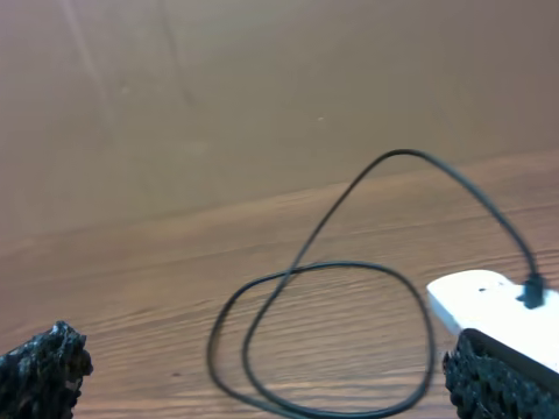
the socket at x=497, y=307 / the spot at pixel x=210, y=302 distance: 28 centimeters
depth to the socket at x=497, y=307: 26 centimeters
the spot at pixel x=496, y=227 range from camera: 43 centimeters
